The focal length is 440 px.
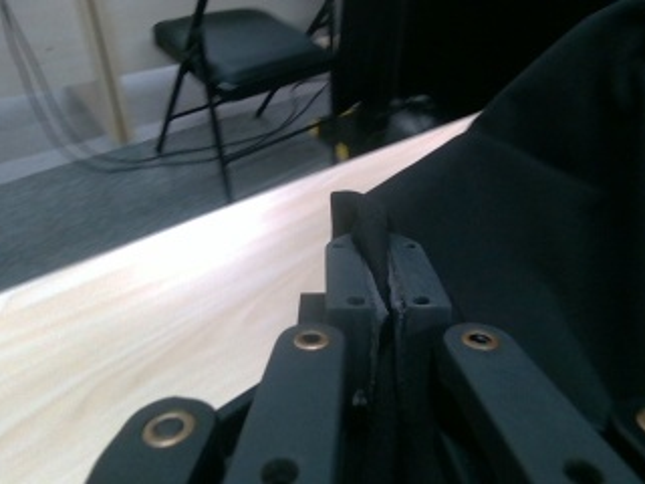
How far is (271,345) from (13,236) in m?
1.150

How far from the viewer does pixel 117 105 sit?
134.3 centimetres

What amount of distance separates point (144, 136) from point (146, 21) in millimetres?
375

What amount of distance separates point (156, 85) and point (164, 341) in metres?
1.305

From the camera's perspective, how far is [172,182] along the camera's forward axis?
137.4cm

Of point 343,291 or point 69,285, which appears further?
point 69,285

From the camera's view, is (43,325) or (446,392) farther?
(43,325)

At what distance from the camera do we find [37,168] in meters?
1.307

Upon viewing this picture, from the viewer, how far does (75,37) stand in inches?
45.77

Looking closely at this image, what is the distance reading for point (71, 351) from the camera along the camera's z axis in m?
0.282

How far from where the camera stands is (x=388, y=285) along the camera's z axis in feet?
0.294

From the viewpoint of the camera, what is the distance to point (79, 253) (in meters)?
1.145

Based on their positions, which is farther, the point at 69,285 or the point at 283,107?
the point at 283,107

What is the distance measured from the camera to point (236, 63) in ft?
3.521

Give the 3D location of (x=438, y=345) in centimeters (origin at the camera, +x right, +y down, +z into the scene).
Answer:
(1.9, 1.7, 7.2)

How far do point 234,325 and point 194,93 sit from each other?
1230 mm

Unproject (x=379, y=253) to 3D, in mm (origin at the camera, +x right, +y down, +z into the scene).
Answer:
(13, 2, 97)

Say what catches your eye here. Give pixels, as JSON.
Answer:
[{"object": "black garment", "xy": [589, 202]}]
